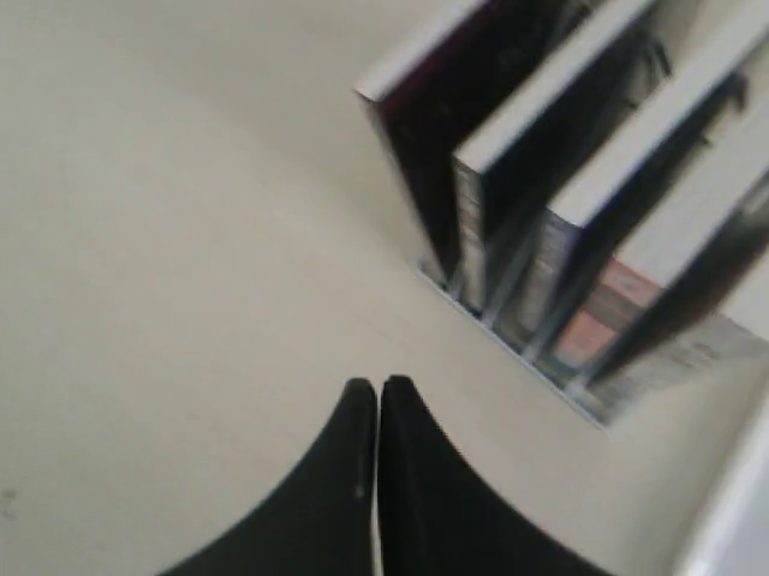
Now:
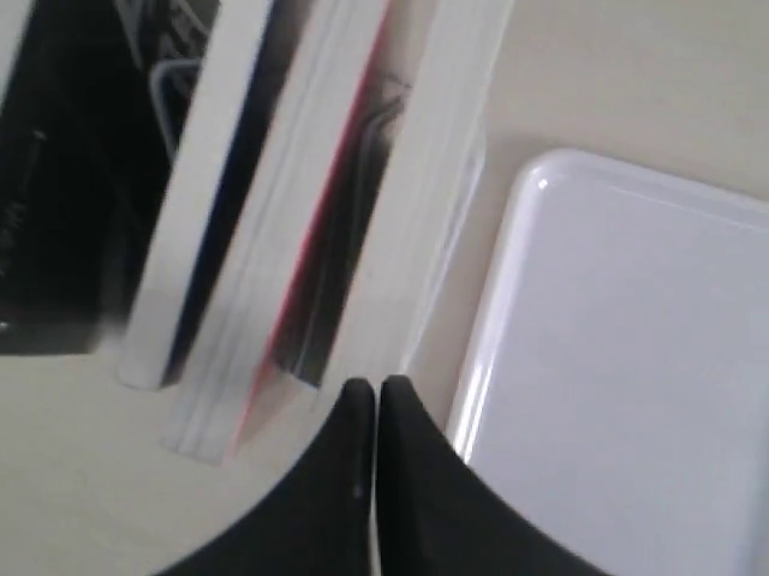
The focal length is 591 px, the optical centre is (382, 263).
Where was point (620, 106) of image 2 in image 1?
out of view
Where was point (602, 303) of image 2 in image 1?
out of view
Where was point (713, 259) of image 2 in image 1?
out of view
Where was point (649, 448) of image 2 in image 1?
out of view
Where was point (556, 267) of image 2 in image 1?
out of view
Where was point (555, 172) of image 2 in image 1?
out of view
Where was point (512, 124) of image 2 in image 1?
out of view
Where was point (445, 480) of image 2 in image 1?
on the gripper
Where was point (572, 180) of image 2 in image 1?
out of view
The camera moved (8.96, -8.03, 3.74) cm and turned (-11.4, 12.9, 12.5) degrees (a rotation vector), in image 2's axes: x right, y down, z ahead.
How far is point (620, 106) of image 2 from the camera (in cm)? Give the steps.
Same point in image 1: out of view, so can't triangulate
Estimated depth ≈ 35.6 cm
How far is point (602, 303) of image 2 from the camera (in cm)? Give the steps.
Same point in image 1: out of view, so can't triangulate
Estimated depth ≈ 33.7 cm
